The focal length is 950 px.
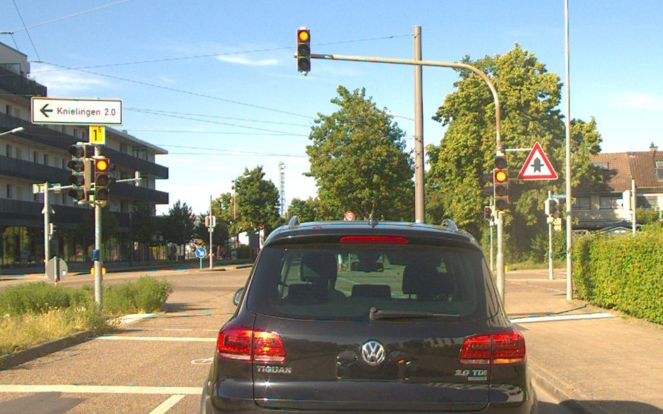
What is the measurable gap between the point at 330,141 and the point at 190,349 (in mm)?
54773

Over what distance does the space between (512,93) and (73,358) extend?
3916cm

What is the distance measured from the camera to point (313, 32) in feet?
64.2

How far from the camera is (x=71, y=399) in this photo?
31.4 feet

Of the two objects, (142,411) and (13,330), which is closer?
(142,411)

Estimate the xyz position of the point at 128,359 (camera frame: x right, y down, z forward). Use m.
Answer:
(-2.71, 1.95, 12.84)

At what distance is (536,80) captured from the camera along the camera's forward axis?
5022 centimetres

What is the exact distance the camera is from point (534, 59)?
5203 centimetres

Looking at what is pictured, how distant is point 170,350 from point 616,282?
9.90 metres

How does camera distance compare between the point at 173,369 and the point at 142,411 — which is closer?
the point at 142,411

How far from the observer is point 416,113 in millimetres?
51727

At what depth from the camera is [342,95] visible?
69658 millimetres

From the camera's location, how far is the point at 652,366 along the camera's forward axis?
10970mm

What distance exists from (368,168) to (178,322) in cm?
4883

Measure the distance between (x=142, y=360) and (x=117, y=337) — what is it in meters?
3.08

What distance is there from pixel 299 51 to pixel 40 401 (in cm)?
1137

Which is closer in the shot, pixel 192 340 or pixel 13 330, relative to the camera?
pixel 13 330

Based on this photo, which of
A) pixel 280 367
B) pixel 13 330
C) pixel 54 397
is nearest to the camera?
pixel 280 367

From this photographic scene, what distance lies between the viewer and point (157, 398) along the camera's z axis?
961 cm

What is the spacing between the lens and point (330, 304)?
4682mm

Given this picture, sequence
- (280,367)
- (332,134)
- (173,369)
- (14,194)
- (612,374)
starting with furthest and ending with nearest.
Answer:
(14,194), (332,134), (173,369), (612,374), (280,367)

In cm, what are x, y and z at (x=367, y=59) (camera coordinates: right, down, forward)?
(76, -292, 1973)

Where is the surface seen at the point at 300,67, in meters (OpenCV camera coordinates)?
(-0.62, -2.70, 19.47)
